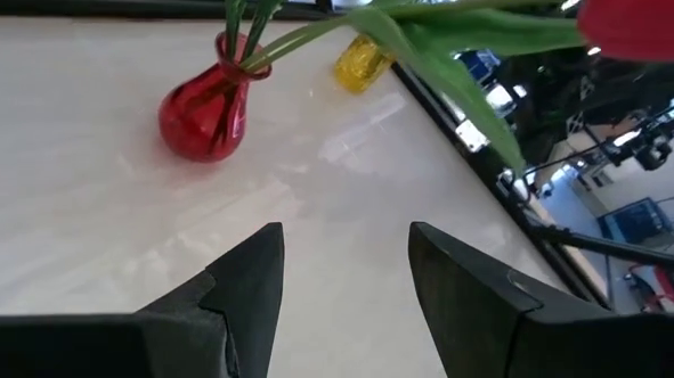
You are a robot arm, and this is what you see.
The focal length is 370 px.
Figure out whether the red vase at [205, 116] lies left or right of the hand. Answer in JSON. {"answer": "left"}
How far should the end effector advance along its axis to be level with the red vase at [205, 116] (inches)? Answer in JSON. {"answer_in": 7.2}
